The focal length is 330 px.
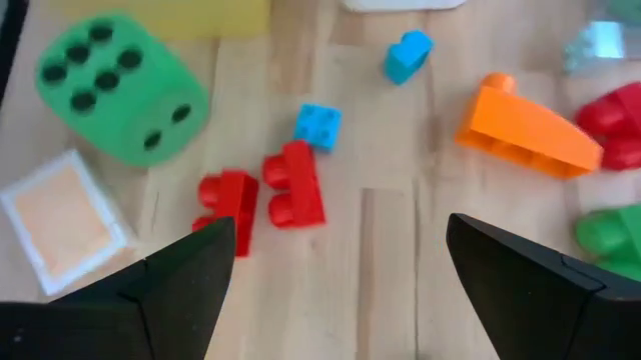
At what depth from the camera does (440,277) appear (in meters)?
0.249

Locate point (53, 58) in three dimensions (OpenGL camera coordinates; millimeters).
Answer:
(-170, 77, -207)

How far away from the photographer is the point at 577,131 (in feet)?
0.781

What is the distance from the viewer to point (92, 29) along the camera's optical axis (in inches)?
8.28

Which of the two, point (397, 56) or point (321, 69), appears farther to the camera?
point (321, 69)

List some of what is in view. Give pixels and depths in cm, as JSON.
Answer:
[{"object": "blue block", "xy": [318, 126], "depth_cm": 25.5}]

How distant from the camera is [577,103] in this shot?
0.275m

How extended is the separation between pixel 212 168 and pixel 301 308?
0.436ft

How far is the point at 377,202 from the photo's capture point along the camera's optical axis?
0.860ft

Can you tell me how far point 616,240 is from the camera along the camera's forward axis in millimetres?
227

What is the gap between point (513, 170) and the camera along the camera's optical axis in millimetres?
265

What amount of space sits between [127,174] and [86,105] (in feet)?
0.278

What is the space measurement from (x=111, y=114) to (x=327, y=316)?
202 millimetres

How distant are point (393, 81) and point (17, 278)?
0.344 meters

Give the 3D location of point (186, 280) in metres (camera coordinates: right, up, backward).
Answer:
(-0.030, -0.023, -0.074)

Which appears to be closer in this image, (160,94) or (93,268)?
(160,94)

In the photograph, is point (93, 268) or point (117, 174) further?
point (117, 174)

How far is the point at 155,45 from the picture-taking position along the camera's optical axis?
0.211m
